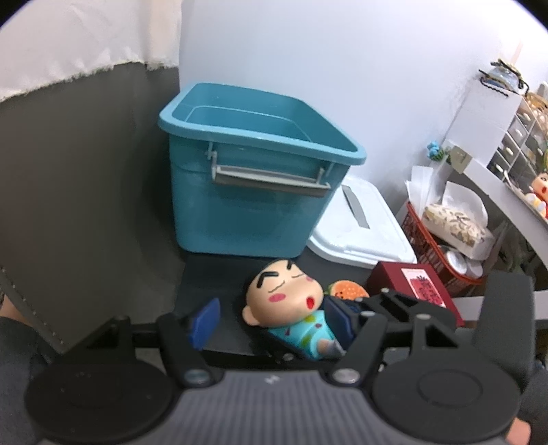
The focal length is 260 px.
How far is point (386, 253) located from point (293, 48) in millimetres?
399

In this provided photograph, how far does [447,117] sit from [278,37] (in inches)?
16.00

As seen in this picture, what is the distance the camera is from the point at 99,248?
0.544 feet

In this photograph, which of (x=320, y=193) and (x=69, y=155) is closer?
(x=69, y=155)

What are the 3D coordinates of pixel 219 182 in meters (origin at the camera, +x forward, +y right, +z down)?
(0.175, -0.038, -0.043)

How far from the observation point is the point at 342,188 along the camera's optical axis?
1.535ft

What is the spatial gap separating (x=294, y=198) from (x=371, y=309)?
0.124m

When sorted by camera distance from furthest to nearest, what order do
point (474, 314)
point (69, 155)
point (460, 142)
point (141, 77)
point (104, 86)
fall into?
point (460, 142) → point (474, 314) → point (141, 77) → point (104, 86) → point (69, 155)

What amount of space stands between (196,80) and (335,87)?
272 millimetres

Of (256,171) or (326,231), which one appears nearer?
(256,171)

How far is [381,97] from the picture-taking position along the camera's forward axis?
0.420 m

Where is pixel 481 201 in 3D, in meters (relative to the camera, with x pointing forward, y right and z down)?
(0.319, 0.361, -0.070)

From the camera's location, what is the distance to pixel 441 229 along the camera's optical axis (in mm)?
378

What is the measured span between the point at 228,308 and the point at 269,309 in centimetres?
6.1

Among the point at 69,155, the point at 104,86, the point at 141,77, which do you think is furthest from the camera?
the point at 141,77

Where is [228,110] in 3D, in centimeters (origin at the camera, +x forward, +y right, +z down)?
(38.8, -7.3, -22.5)

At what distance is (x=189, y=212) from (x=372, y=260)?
0.251 m

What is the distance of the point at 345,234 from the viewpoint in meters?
0.353

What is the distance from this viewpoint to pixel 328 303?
0.425 ft

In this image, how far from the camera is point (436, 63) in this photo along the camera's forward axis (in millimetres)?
344

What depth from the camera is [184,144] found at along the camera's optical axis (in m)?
0.184

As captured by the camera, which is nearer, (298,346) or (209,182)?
(298,346)

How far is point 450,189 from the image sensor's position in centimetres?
40.3
